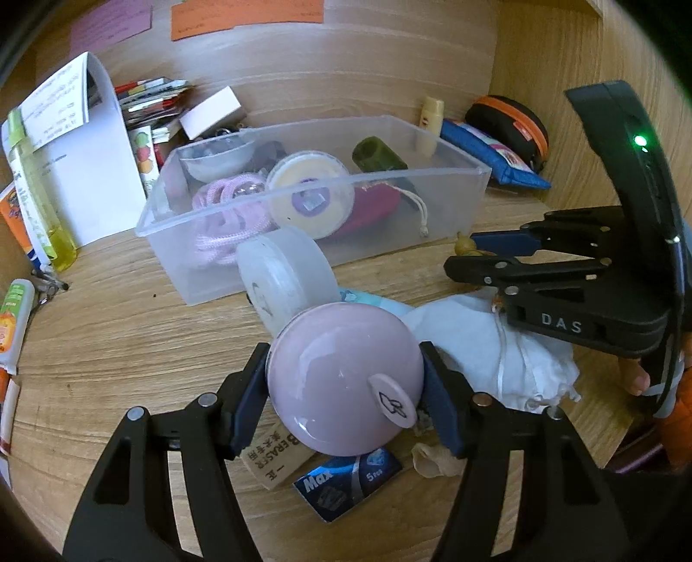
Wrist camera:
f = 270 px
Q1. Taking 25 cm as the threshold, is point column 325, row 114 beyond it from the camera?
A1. yes

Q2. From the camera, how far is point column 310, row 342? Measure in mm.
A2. Along the camera's viewing axis, point column 310, row 342 is 85 mm out.

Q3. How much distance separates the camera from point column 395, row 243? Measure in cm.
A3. Point column 395, row 243 sits 21.2 cm from the camera.

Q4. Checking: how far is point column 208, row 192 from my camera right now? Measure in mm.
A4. From the viewpoint of this photo, point column 208, row 192 is 226 mm away.

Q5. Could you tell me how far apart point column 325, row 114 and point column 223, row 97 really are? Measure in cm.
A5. The straight-line distance between point column 325, row 114 and point column 223, row 97 is 16.3 cm.

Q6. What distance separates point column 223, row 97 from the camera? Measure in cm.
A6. Point column 223, row 97 is at a depth of 22.4 cm.

